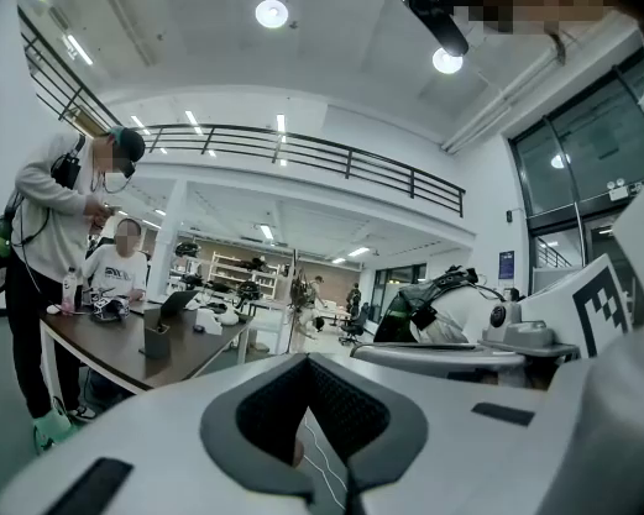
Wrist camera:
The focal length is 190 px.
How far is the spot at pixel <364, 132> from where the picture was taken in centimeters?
353
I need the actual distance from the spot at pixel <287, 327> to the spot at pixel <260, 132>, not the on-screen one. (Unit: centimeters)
360
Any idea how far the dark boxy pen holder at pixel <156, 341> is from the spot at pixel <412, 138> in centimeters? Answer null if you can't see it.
527
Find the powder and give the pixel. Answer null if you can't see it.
null
